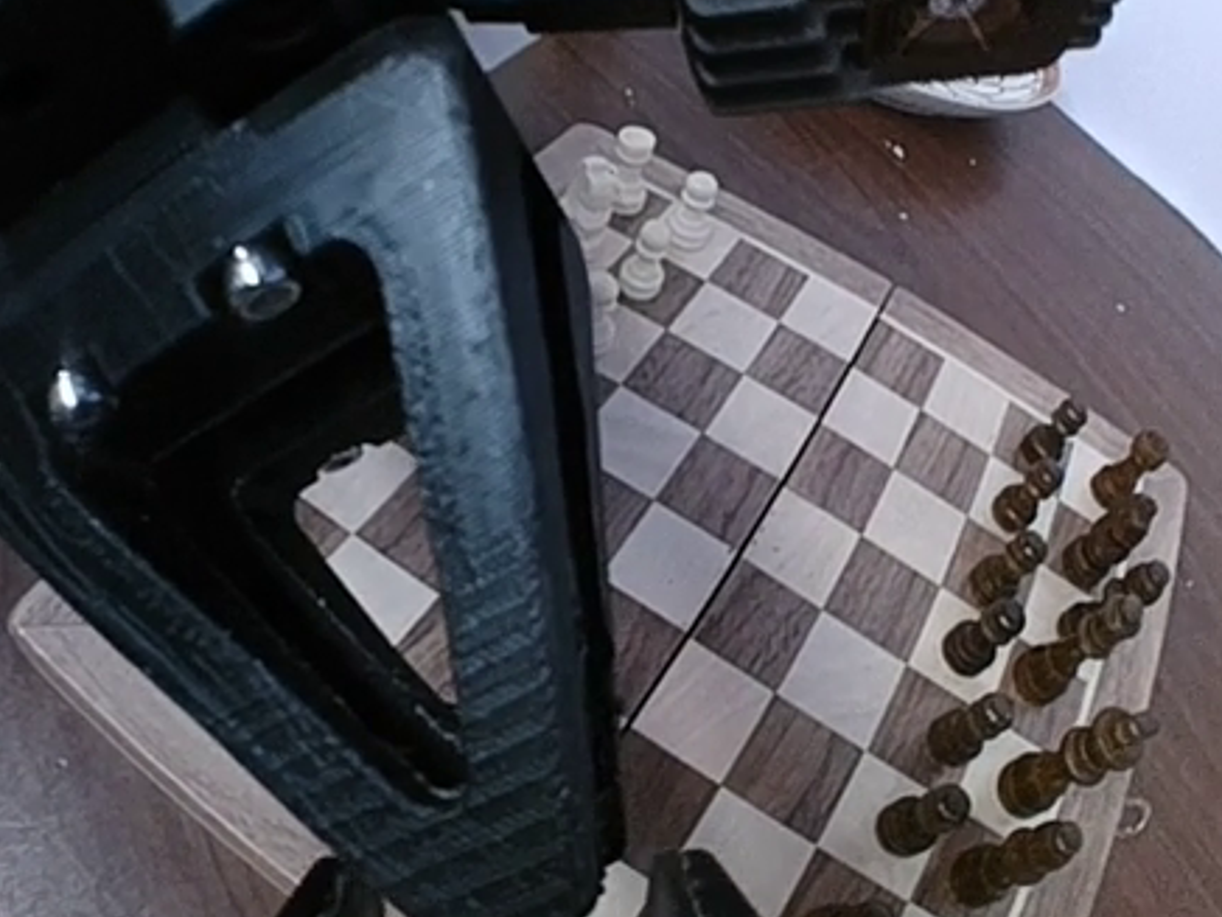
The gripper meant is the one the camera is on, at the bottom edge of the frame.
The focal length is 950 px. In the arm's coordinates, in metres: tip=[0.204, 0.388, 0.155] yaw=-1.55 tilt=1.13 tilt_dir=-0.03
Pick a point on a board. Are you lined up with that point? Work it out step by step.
Board: pixel (811, 433)
Where the gripper would land if lowered vertically: (513, 900)
Error right in the image ~ 0.109 m
Error up in the image ~ 0.160 m
Image right, in the arm's axes = (cos(yaw), sin(yaw)) = (cos(-1.55), sin(-1.55)) = (0.021, -1.000)
Image up, in the arm's axes = (-sin(yaw), cos(yaw)) = (1.000, 0.021)
Move = error right * image right + error up * image up = 0.109 * (0.021, -1.000) + 0.160 * (1.000, 0.021) = (0.162, -0.106) m
Goal = tip + move = (0.204, 0.388) + (0.162, -0.106) = (0.366, 0.282) m
Length of the move = sqrt(0.162**2 + (-0.106)**2) = 0.194 m
Lined up (within 0.02 m)? 0.194 >= 0.02, so no
